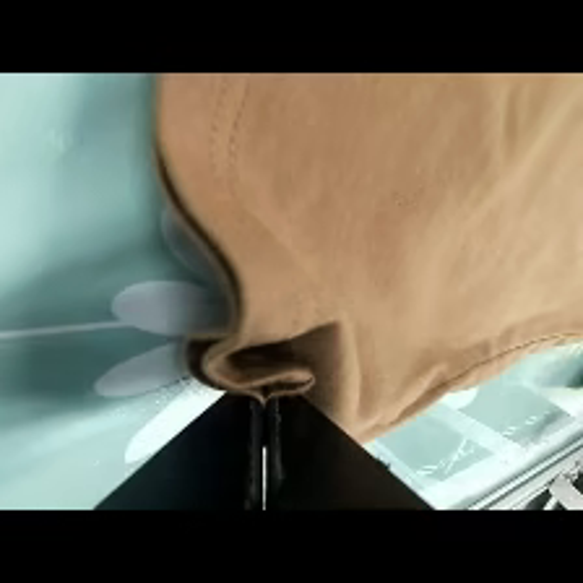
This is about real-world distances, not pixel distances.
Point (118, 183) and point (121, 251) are 1.5 centimetres apart.
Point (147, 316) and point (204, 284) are 1.5 centimetres apart.
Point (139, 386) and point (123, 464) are 2.6 centimetres apart.
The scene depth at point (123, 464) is 16.1 centimetres.
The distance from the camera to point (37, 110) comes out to 10.0 centimetres.
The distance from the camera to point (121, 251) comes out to 12.5 centimetres.
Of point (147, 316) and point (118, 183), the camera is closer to point (118, 183).
